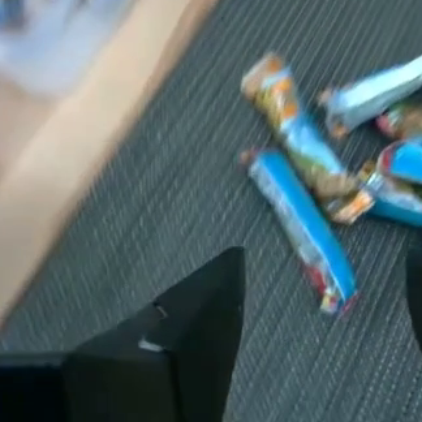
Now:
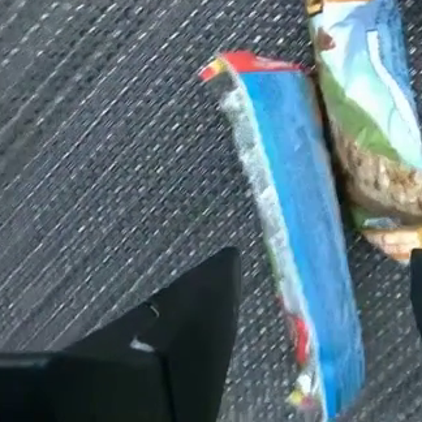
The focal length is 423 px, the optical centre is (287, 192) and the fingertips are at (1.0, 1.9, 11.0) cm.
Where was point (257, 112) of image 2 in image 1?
[268, 167]
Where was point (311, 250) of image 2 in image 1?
[310, 221]
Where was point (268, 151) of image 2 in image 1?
[277, 182]
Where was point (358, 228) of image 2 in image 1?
[327, 213]
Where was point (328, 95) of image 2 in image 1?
[294, 155]
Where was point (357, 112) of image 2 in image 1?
[308, 158]
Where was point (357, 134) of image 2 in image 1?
[311, 166]
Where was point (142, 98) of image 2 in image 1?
[210, 181]
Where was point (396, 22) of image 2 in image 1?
[311, 123]
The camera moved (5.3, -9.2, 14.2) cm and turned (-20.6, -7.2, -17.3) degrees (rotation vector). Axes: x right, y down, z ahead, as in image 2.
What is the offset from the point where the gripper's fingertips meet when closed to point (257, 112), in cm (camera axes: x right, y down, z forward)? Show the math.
Match in image 1: (268, 167)
Lens distortion: small
With the camera's turn undone = (268, 167) rotated by (20.6, 7.2, 17.3) degrees = (355, 9)
Parallax in y = 9 - 112 = -103 px
Pixels from centre = 9 - 192 = -183 px
Depth = (focal length * move down - pixels from centre * move ahead) / parallax = (423 * (-9.2) - (-183) * 14.2) / (-103) = (-3891.6 - (-2598.6)) / (-103) = -1293 / (-103) = 12.6 cm
Right of the camera = (x - centre x) * depth / focal length = (257 - 287) * 12.6 / 423 = -0.9 cm
Down from the camera = (y - centre y) * depth / focal length = (112 - 192) * 12.6 / 423 = -2.4 cm
Offset = (right, down, depth) - fingertips = (-0.9, -2.4, 12.6) - (1.0, 1.9, 11.0) = (-1.9, -4.3, 1.6) cm
Is that point where the fingertips would close? no
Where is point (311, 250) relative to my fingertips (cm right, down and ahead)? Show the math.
Match in image 1: (310, 221)
Lens distortion: small
With the camera's turn undone = (310, 221) rotated by (20.6, 7.2, 17.3) degrees = (379, 81)
Parallax in y = 81 - 250 = -169 px
Pixels from centre = 81 - 192 = -111 px
Depth = (focal length * move down - pixels from centre * move ahead) / parallax = (423 * (-9.2) - (-111) * 14.2) / (-169) = (-3891.6 - (-1576.2)) / (-169) = -2315.4 / (-169) = 13.7 cm
Right of the camera = (x - centre x) * depth / focal length = (311 - 287) * 13.7 / 423 = 0.8 cm
Down from the camera = (y - centre y) * depth / focal length = (250 - 192) * 13.7 / 423 = 1.9 cm
Offset = (right, down, depth) - fingertips = (0.8, 1.9, 13.7) - (1.0, 1.9, 11.0) = (-0.2, 0.0, 2.7) cm
Is that point where the fingertips would close? no
